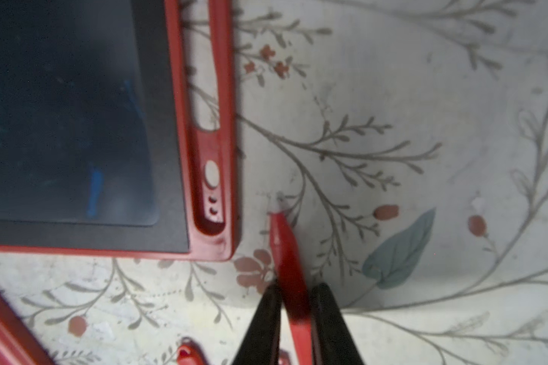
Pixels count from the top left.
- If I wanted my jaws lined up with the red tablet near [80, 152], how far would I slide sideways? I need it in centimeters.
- About 7.0 centimeters left.
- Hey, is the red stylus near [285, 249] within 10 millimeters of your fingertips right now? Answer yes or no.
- no
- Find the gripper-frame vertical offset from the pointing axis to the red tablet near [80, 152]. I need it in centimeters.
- Shift 5.2 centimeters up.
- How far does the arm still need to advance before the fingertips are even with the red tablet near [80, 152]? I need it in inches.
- 0.3 inches along the approach axis.
